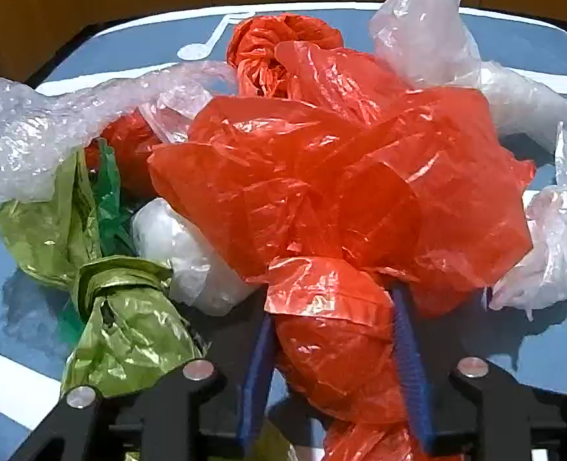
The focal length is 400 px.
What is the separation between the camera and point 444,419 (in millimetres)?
64

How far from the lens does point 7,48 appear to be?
4.170 feet

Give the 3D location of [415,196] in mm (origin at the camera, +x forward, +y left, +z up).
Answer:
(95, -32, 8)

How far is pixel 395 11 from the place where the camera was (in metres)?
0.146

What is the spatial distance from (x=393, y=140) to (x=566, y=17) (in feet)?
5.723

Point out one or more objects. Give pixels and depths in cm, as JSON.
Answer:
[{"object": "green bag", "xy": [124, 330], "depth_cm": 11.0}, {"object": "red plastic bag", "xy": [337, 187], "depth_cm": 10.4}]

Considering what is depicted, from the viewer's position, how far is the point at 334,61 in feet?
0.442

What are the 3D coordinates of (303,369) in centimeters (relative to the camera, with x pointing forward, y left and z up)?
(10.3, -0.5, -3.7)

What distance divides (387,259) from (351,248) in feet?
0.033

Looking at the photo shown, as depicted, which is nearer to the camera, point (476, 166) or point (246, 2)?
point (476, 166)

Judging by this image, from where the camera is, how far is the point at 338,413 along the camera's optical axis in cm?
10.7

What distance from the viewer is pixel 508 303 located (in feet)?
0.419

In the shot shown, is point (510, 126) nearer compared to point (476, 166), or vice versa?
point (476, 166)

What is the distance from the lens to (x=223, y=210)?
0.110 metres

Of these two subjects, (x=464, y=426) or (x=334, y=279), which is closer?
(x=464, y=426)

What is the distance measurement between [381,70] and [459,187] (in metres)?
0.070

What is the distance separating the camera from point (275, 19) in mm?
216

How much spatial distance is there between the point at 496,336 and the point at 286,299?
0.093m
